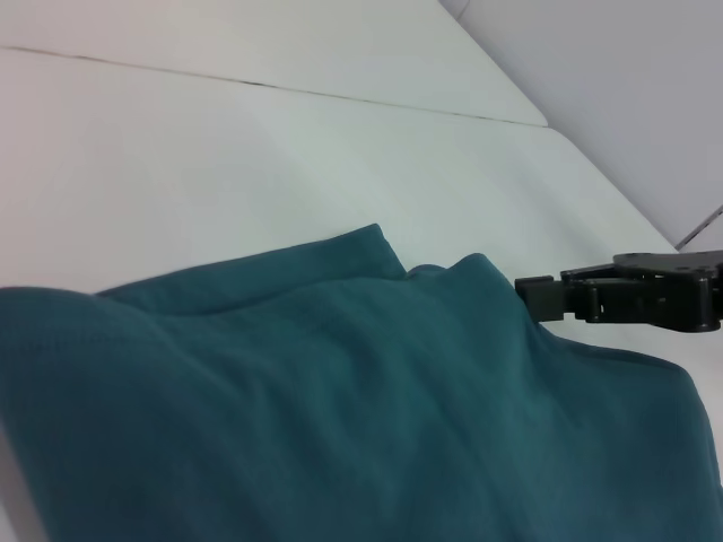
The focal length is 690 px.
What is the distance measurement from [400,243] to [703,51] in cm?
49.2

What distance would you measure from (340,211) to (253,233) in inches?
2.91

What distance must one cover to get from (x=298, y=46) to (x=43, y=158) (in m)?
0.277

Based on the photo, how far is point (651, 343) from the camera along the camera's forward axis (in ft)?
1.689

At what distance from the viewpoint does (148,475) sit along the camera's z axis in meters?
0.176

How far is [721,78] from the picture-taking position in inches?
27.36

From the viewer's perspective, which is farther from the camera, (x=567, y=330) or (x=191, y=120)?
(x=567, y=330)

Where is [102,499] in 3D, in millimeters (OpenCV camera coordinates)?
(-63, 56, 173)

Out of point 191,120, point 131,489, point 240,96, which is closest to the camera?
point 131,489

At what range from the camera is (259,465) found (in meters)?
0.193

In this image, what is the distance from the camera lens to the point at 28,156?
0.899 feet

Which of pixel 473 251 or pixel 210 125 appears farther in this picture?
pixel 473 251

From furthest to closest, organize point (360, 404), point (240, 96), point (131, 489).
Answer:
point (240, 96) > point (360, 404) > point (131, 489)

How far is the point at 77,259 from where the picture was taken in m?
0.252

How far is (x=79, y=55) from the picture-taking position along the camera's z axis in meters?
0.342

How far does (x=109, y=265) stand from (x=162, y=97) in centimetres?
13.4

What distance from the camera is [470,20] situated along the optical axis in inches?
33.91

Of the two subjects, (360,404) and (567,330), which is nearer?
(360,404)

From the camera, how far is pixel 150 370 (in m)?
0.192

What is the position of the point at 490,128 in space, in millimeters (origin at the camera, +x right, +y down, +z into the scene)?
(128, -139, 648)

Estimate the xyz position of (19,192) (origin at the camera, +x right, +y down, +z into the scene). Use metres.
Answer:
(-0.124, -0.031, 0.258)

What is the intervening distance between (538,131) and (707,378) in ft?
1.041
